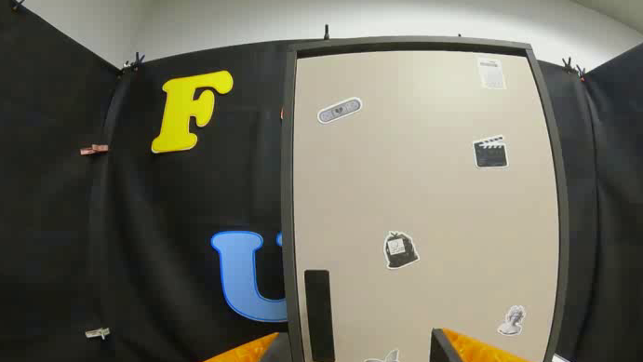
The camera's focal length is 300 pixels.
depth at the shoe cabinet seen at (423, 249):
0.33 m
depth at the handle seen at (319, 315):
0.35 m
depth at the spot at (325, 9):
0.97 m
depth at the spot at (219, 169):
0.84 m
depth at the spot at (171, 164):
0.85 m
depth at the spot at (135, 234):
0.80 m
